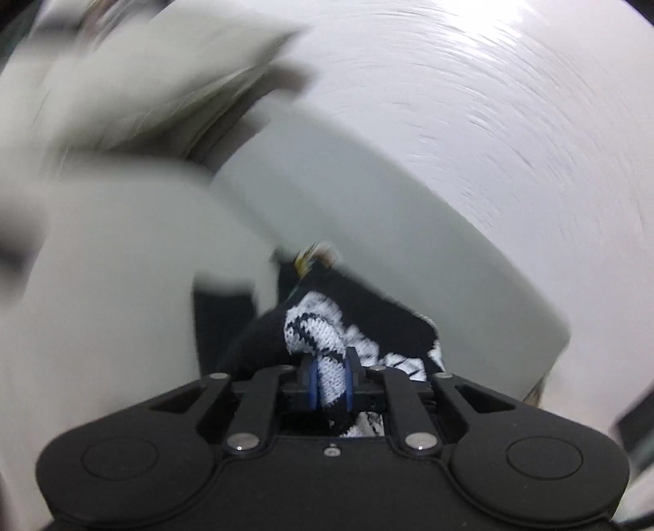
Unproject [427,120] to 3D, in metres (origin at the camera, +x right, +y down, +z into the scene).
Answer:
(0.203, -0.359, 0.566)

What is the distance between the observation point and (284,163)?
0.574 metres

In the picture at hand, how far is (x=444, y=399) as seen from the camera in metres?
0.080

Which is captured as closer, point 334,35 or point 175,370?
point 175,370

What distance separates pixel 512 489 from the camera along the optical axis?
1.49 inches

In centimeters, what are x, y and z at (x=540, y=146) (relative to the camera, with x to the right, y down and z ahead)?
(42.2, -28.4, 46.7)

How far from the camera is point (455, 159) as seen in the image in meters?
0.561

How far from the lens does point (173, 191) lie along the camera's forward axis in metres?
0.487

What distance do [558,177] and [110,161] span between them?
0.891 metres

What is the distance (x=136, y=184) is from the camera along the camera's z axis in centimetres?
43.5

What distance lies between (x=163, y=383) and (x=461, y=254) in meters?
0.477

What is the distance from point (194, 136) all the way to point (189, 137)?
0.013 m

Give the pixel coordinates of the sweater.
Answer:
(315,335)

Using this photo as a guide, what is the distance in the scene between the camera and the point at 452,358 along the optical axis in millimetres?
482

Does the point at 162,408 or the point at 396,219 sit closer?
the point at 162,408

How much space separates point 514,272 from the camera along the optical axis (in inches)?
18.86

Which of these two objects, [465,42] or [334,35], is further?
[334,35]

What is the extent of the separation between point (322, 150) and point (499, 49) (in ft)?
1.568
